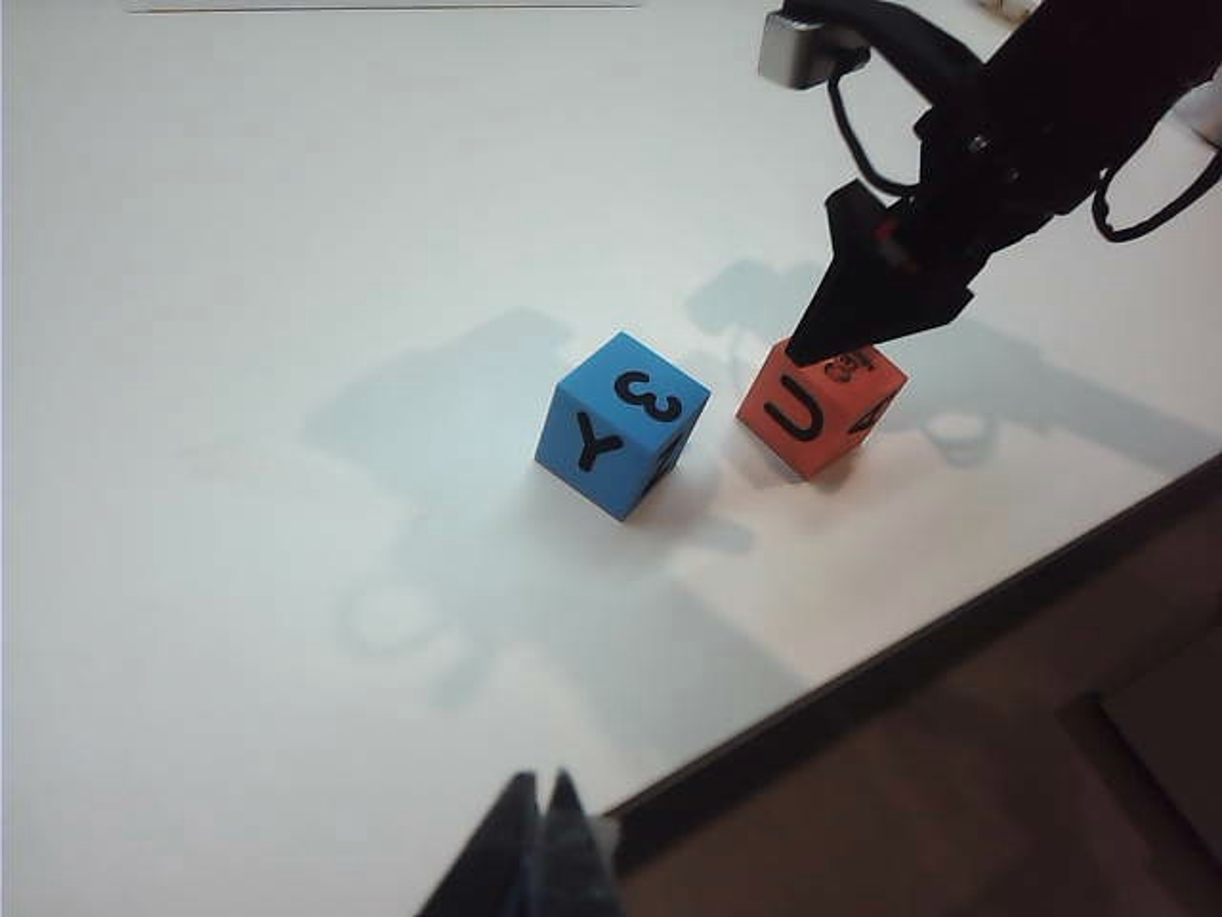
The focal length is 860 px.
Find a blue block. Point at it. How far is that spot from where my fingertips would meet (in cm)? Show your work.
Where the fingertips would meet: at (542, 808), depth: about 9.5 cm
Blue block: at (625, 409), depth: about 35.6 cm
Forward = object depth - fingertip depth = 35.6 - 9.5 = 26.1 cm
Right of the fingertips: about 0.8 cm
Down from the fingertips: about -5.9 cm
Distance = sqrt(forward^2 + right^2 + down^2) = sqrt(26.1^2 + 0.8^2 + (-5.9)^2) = 26.8 cm
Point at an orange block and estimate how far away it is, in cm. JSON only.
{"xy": [812, 411], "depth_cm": 40.8}
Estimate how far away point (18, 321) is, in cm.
36.4
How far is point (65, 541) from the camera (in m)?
0.311
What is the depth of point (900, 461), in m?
0.461
